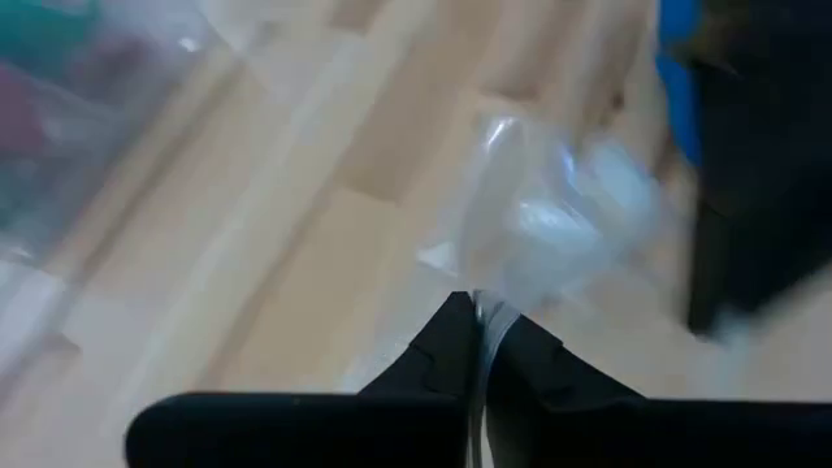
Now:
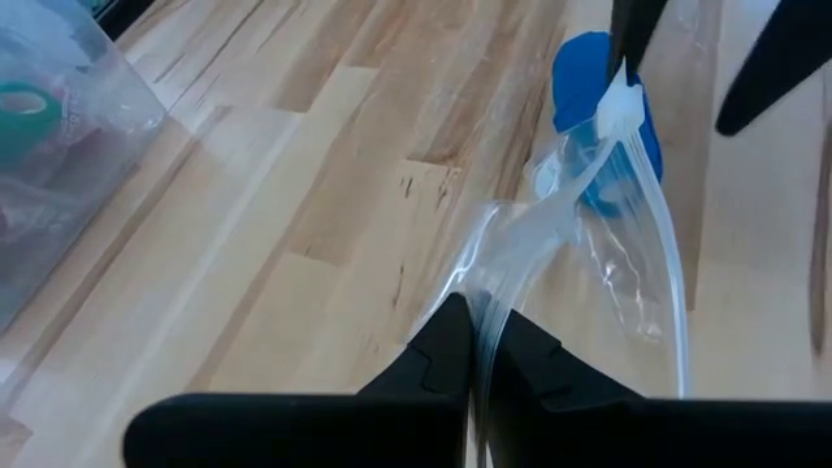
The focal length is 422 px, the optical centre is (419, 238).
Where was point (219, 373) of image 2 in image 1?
[263, 315]
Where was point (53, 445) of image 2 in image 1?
[99, 366]
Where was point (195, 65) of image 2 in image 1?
out of view
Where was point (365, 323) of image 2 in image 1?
[426, 270]
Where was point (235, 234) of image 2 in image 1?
[283, 164]
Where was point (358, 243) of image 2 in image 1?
[419, 183]
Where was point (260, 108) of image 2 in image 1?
[311, 26]
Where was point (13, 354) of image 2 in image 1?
[56, 271]
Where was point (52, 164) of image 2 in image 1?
[90, 73]
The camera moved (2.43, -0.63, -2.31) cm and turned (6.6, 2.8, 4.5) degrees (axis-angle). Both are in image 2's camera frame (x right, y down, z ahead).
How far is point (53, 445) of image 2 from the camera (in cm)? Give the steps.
Same point in image 1: (99, 366)
Lens distortion: small
Corrected for the turn = (99, 366) rotated by (-6.6, -2.8, -4.5) degrees = (63, 456)
Shift in y = 456 - 445 = 11 px
Pixels from centre = 456 - 238 = 218 px
Depth = (focal length × move down - pixels from centre × move ahead) / shift = (422 × (-0.63) - 218 × (-2.31)) / 11 = (-265.86 - (-503.58)) / 11 = 237.72 / 11 = 21.6 cm
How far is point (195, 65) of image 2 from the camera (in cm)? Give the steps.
Same point in image 1: out of view, so can't triangulate
Estimated depth ≈ 38.5 cm
